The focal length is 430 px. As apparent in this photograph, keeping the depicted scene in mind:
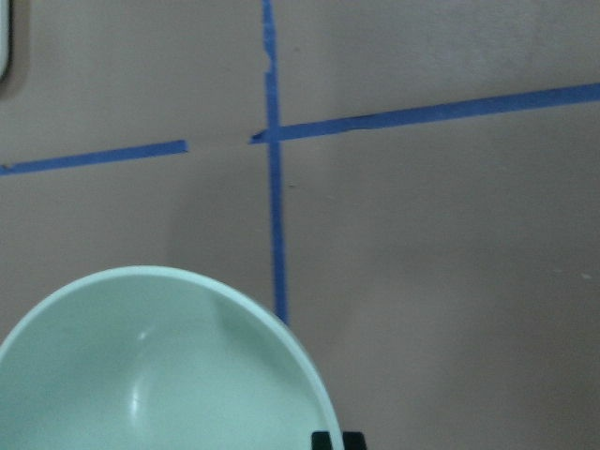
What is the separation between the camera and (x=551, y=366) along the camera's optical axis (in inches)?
9.54

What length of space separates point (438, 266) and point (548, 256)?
0.061m

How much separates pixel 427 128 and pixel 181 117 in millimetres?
182

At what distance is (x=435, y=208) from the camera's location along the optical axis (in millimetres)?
268

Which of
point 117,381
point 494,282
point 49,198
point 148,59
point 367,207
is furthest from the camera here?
point 49,198

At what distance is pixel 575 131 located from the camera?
0.801 ft

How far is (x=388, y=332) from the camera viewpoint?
0.275m

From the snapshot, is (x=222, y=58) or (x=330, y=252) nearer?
(x=330, y=252)

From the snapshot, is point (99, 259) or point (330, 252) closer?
point (330, 252)

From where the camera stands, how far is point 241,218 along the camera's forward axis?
31.3 cm

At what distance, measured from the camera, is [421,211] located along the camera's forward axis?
0.271 meters

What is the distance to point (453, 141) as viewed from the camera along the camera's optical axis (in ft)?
0.871

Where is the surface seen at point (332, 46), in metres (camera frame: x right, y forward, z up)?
(0.021, 0.294, 0.120)

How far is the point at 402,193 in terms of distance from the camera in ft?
0.901

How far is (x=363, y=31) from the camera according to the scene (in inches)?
11.29

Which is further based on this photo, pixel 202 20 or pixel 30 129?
pixel 30 129

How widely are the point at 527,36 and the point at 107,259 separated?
0.336 metres

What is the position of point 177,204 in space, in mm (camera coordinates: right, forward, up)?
(-94, 331, 14)

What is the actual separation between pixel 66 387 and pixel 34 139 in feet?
0.918

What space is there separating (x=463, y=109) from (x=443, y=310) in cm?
12.4

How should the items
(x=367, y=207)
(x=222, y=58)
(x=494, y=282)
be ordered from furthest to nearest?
1. (x=222, y=58)
2. (x=367, y=207)
3. (x=494, y=282)

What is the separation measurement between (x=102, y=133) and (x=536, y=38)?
32.1 centimetres

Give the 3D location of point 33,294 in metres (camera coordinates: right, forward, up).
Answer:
(-0.234, 0.378, -0.062)
